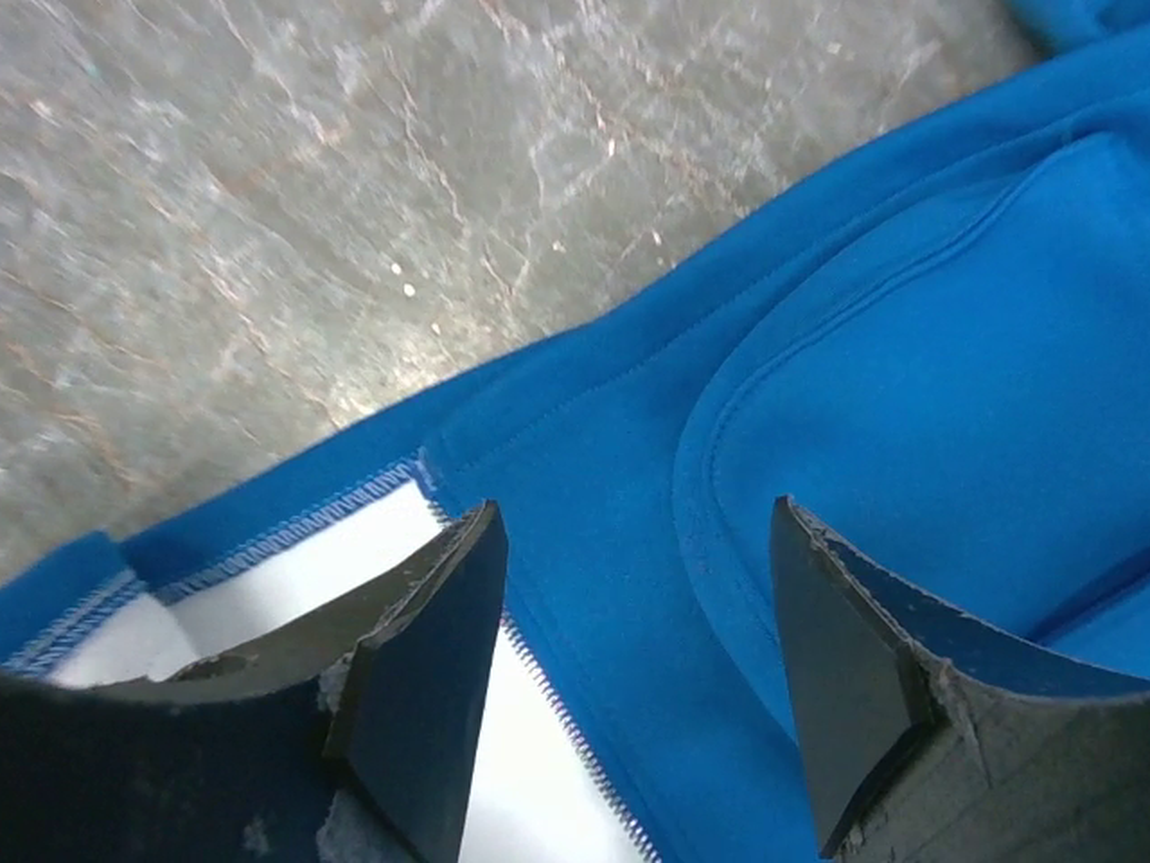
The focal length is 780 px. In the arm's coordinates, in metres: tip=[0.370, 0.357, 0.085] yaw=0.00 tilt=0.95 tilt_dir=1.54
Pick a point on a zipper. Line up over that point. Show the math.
Zipper: pixel (629, 822)
Where the gripper would land: (630, 509)
Offset right in the image ≈ 0.000 m
Offset up in the image ≈ -0.086 m
Image right, in the arm's axes = (cos(yaw), sin(yaw)) = (cos(0.00), sin(0.00)) = (1.000, 0.000)
Image up, in the arm's axes = (-sin(yaw), cos(yaw)) = (0.000, 1.000)
Move = offset right · image right + offset up · image up = 0.000 · (1.000, 0.000) + (-0.086) · (0.000, 1.000) = (0.000, -0.086) m
Target = tip + move = (0.370, 0.357) + (0.000, -0.086) = (0.370, 0.271) m
Length of the move = √(0.000² + (-0.086)²) = 0.086 m
Lined up before the move (within 0.02 m)? 0.086 ≥ 0.02, so no
